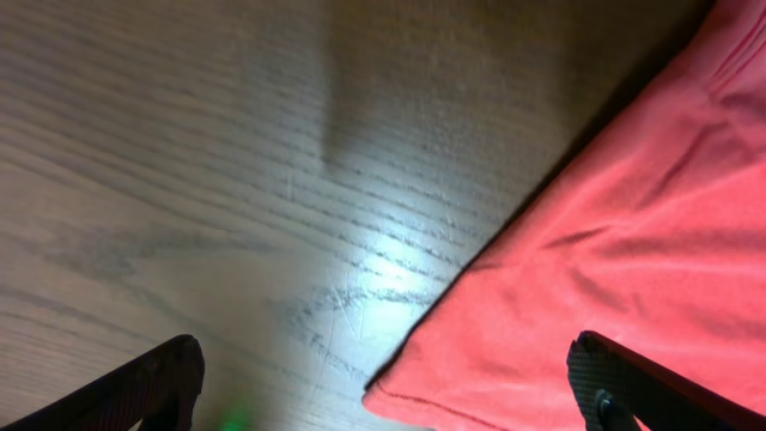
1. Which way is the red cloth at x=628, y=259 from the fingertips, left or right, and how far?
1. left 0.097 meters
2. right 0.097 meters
2
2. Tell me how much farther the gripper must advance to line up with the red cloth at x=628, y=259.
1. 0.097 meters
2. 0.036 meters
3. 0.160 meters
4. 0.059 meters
4
